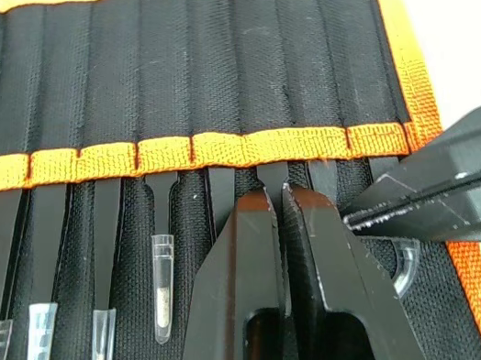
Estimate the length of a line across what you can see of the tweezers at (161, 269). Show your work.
Physical size ≈ 4.6 cm
Edge pixels: (161, 173), (161, 343)
Size in pixels = 343 − 173 = 170 px
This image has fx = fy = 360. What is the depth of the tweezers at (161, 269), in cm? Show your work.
Depth = focal length × physical size ÷ size in pixels = 360 × 4.6 ÷ 170 = 9.7 cm
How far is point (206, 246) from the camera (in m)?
0.10
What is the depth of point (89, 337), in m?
0.09
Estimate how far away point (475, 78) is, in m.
0.12
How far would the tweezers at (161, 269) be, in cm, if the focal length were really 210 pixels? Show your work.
Depth = focal length × physical size ÷ size in pixels = 210 × 4.6 ÷ 170 = 5.7 cm
